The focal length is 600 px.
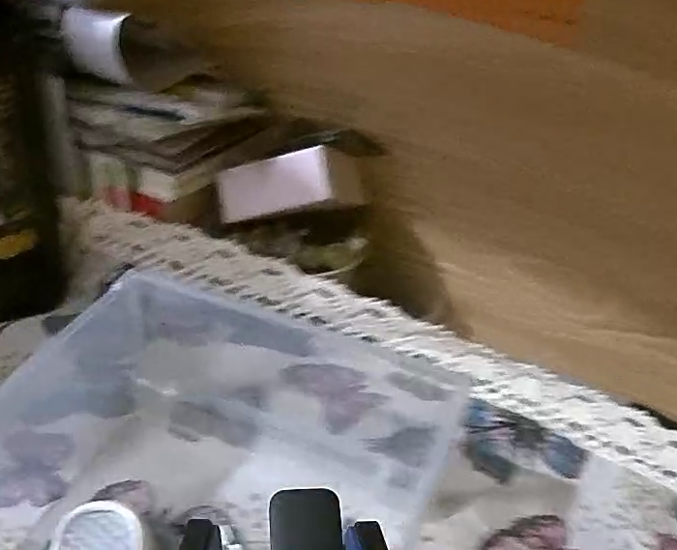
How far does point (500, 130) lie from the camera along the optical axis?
14.13 inches

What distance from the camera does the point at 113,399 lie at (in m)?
0.275

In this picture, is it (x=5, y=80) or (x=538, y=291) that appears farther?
(x=538, y=291)

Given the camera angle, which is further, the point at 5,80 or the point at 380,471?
the point at 5,80

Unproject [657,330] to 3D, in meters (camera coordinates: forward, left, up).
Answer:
(0.356, -0.211, -0.027)

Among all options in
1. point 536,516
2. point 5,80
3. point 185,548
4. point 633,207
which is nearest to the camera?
point 185,548

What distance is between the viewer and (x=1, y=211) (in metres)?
0.317

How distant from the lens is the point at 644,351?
36.4cm

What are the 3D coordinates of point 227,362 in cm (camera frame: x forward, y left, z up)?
(27.0, 5.1, -4.0)

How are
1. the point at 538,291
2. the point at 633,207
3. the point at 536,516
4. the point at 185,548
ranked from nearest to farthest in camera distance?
the point at 185,548 < the point at 536,516 < the point at 633,207 < the point at 538,291

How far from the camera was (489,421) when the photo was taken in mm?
309

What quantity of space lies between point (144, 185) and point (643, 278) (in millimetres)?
318

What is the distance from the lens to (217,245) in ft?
1.152

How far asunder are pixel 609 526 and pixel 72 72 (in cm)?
41.4

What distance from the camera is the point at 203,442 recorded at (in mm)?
277

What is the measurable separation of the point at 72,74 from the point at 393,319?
0.848 feet

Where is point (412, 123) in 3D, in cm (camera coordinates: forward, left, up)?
(38.2, -4.9, 10.0)

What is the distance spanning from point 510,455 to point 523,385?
0.144 ft

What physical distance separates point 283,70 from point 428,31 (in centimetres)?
10.7

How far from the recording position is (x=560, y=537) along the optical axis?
25.6 cm

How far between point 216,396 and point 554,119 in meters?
0.253

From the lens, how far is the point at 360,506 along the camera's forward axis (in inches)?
10.07

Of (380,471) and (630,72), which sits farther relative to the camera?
(630,72)
